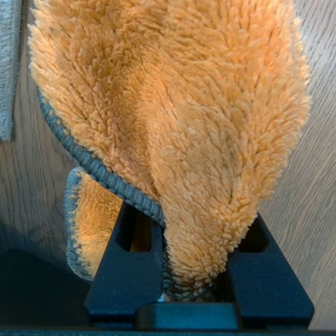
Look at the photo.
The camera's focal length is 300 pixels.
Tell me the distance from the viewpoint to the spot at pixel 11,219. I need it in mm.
507 millimetres.
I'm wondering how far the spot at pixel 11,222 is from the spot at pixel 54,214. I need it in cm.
About 8.1 centimetres apart.
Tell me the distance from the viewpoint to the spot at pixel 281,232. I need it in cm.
Looks like 52.8 centimetres.
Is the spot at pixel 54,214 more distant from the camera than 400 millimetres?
yes
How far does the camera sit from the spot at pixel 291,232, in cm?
Roughly 52.7 centimetres.
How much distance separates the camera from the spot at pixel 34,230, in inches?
It's about 20.3 inches away.
